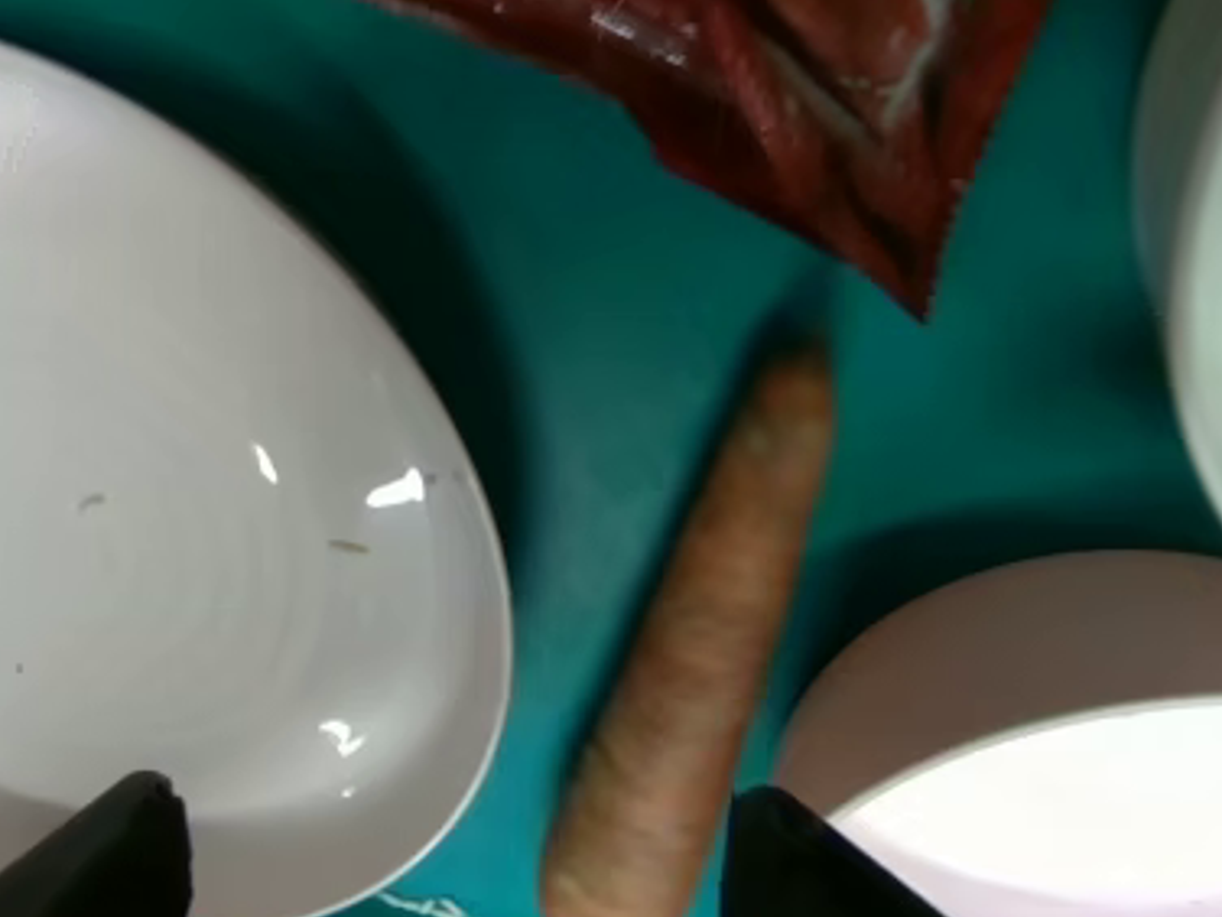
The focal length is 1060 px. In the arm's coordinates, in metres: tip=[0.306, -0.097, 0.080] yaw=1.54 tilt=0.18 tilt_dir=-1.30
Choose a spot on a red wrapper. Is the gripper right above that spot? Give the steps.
Red wrapper: at (797, 8)
Spot straight below the gripper: (546, 414)
Gap right in the image ~ 0.026 m
Gap up in the image ~ 0.064 m
Image right, in the arm's axes = (cos(yaw), sin(yaw)) = (cos(1.54), sin(1.54)) = (0.031, 1.000)
Image up, in the arm's axes = (-sin(yaw), cos(yaw)) = (-1.000, 0.031)
Move = gap right * image right + gap up * image up = 0.026 * (0.031, 1.000) + 0.064 * (-1.000, 0.031) = (-0.063, 0.028) m
Goal = tip + move = (0.306, -0.097) + (-0.063, 0.028) = (0.243, -0.069) m
Distance to move = sqrt((-0.063)**2 + 0.028**2) = 0.069 m
Lined up (within 0.02 m)? 0.069 >= 0.02, so no
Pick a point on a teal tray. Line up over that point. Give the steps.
Teal tray: at (573, 284)
Spot straight below the gripper: (546, 414)
Gap right in the image ~ 0.002 m
Gap up in the image ~ 0.022 m
Image right, in the arm's axes = (cos(yaw), sin(yaw)) = (cos(1.54), sin(1.54)) = (0.031, 1.000)
Image up, in the arm's axes = (-sin(yaw), cos(yaw)) = (-1.000, 0.031)
Move = gap right * image right + gap up * image up = 0.002 * (0.031, 1.000) + 0.022 * (-1.000, 0.031) = (-0.022, 0.003) m
Goal = tip + move = (0.306, -0.097) + (-0.022, 0.003) = (0.284, -0.094) m
Distance to move = sqrt((-0.022)**2 + 0.003**2) = 0.022 m
Lined up before moving (within 0.02 m)? 0.022 >= 0.02, so no
